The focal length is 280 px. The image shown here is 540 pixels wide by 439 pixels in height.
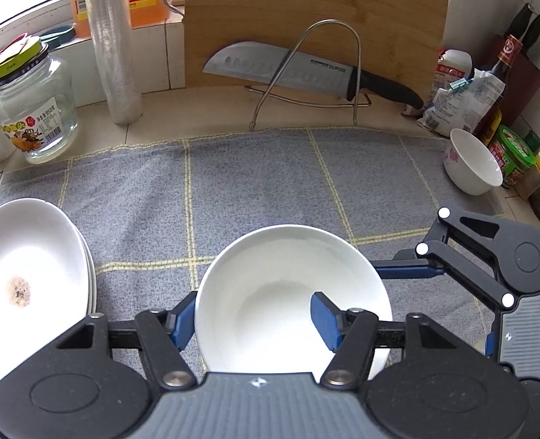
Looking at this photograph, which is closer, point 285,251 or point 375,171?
point 285,251

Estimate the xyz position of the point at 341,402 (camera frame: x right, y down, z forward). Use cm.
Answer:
(1.6, 3.9, 4.8)

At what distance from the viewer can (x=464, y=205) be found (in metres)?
0.330

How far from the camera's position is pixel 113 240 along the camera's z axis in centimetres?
22.2

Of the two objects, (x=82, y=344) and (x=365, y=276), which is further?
(x=365, y=276)

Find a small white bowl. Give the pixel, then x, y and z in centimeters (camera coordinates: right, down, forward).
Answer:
(471, 161), at (33.3, -10.0, 35.9)

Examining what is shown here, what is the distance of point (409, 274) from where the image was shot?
0.492 ft

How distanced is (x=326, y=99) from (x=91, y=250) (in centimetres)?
35.6

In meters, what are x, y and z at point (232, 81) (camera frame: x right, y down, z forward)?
(-0.041, -0.158, 0.287)

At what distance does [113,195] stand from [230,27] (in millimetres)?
216

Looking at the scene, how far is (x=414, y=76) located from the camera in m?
0.326

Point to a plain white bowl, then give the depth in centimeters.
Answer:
(280,290), 16.3 centimeters

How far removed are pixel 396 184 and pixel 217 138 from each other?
22.7cm

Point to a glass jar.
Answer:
(34, 105)

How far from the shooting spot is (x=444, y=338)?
7.0 cm

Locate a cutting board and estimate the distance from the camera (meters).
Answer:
[315, 16], 0.251 meters

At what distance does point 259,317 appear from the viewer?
15.0 centimetres

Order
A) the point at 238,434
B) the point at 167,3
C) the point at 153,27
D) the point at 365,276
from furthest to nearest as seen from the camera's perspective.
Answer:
the point at 153,27, the point at 167,3, the point at 365,276, the point at 238,434

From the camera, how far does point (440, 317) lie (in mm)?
236

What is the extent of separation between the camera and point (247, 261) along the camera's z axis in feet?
0.507

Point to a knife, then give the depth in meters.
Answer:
(299, 72), 0.289 meters

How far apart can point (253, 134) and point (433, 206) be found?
0.811 feet
